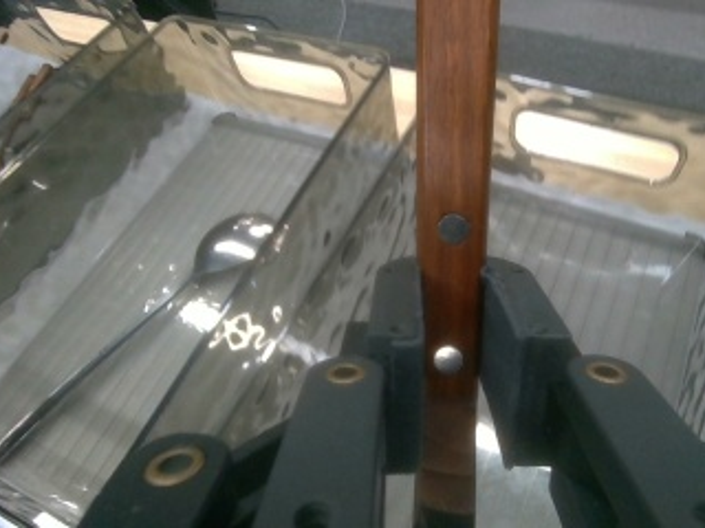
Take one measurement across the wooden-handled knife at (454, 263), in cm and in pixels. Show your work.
True span ≈ 1.1 cm
Opposite edges: (420, 263), (484, 264)
Apparent span = √((484 - 420)² + (264 - 263)²) = 64 px
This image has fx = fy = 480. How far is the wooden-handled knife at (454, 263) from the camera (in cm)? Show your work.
Distance = focal length · true span / apparent span = 480 · 1.1 / 64 = 8.2 cm
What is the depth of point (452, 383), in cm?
8.7
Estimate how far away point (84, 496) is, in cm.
22.4
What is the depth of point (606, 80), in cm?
139.1
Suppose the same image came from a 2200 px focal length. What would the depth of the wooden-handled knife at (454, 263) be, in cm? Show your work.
Distance = focal length · true span / apparent span = 2200 · 1.1 / 64 = 37.8 cm
